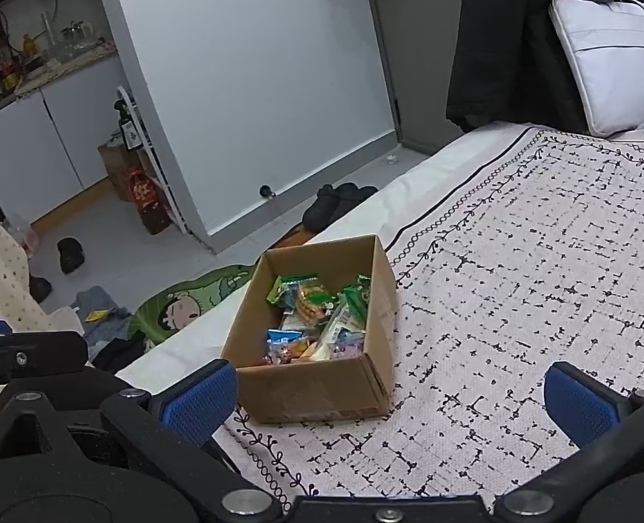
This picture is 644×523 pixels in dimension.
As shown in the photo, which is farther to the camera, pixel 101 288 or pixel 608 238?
pixel 101 288

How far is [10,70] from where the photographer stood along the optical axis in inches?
84.83

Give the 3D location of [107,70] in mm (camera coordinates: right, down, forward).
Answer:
(-1168, -984, 2222)

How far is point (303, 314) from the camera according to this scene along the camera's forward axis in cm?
54.9

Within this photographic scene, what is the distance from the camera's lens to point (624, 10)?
27.79 inches

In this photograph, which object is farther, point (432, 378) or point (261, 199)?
point (261, 199)

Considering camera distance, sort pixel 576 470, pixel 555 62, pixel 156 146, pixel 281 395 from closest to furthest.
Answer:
pixel 576 470 < pixel 281 395 < pixel 555 62 < pixel 156 146

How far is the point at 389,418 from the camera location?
17.90 inches

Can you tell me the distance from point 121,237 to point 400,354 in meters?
1.771

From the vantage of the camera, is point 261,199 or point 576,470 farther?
point 261,199

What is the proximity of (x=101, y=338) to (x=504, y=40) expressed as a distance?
1.392m

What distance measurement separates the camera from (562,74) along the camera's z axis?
2.391 feet

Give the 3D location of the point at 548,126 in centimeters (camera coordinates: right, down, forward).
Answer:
(41.4, -25.1, 79.4)

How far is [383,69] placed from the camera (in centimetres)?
179.1

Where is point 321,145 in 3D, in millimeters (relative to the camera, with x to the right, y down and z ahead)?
(-9, -433, 1768)

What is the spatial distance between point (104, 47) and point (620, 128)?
8.074 feet

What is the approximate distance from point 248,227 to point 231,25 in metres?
0.696

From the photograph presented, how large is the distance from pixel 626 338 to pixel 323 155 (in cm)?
148.9

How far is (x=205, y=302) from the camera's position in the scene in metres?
1.450

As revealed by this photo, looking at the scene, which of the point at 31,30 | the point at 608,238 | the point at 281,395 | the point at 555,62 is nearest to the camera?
the point at 281,395

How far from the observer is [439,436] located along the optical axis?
411mm

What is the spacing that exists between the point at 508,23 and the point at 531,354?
1.982ft

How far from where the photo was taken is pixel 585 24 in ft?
2.301
